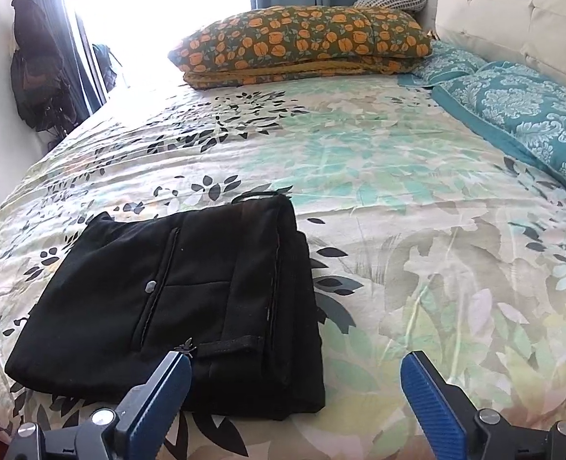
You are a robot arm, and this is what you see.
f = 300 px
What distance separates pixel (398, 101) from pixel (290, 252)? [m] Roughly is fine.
roughly 0.70 meters

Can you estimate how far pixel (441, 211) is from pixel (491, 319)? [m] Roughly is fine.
roughly 0.17 meters

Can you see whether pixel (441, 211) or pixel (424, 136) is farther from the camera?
pixel (424, 136)

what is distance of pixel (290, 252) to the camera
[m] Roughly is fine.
roughly 0.25 meters

